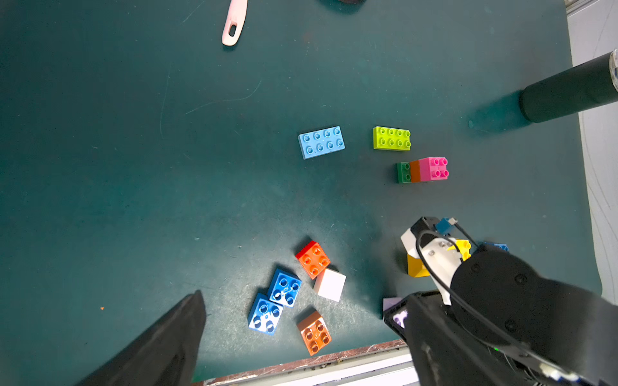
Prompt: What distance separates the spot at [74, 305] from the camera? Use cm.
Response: Maybe 21.2cm.

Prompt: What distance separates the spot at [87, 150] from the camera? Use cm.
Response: Maybe 22.4cm.

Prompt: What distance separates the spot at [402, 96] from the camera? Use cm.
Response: Maybe 36.0cm.

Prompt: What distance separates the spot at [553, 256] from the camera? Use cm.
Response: Maybe 45.7cm.

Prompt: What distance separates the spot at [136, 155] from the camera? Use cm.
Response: Maybe 23.7cm.

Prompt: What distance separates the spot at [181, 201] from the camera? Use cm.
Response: Maybe 24.7cm.

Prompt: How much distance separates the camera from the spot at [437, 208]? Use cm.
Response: Close to 36.6cm.

